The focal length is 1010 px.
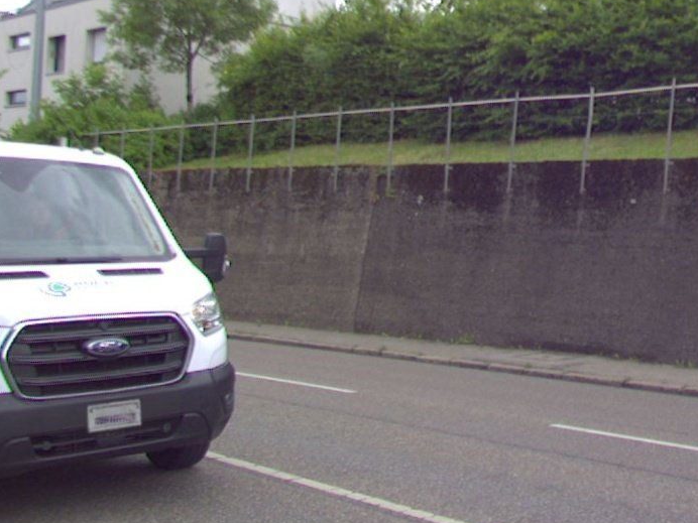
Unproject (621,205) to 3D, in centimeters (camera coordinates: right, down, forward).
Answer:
(393, -79, 1420)

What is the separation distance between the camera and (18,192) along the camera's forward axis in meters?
9.05

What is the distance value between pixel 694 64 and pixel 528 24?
3731 mm

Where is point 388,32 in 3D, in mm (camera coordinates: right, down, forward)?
(937, -5129, 23424)

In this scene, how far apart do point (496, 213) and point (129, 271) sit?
9158 millimetres

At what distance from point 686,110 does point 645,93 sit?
79 centimetres

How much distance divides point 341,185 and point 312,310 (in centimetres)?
241

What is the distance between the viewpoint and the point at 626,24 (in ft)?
55.8

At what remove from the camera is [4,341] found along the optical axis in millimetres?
6644

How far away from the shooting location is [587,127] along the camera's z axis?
17700 millimetres

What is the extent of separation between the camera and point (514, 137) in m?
19.3

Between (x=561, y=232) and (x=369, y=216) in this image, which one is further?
(x=369, y=216)

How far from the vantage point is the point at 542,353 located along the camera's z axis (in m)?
14.9

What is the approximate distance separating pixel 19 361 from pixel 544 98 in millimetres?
13620

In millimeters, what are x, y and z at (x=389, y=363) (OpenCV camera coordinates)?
(649, 1485, 15411)

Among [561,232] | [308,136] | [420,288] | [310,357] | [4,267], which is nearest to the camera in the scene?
[4,267]

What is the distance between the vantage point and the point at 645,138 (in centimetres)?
1700

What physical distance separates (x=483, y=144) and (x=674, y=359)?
823cm

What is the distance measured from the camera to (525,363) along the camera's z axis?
1403 centimetres

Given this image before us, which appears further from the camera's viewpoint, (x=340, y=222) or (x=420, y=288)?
(x=340, y=222)

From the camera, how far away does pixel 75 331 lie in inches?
274

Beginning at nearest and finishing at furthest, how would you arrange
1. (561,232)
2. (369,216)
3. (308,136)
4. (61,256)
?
(61,256) → (561,232) → (369,216) → (308,136)

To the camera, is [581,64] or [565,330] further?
[581,64]
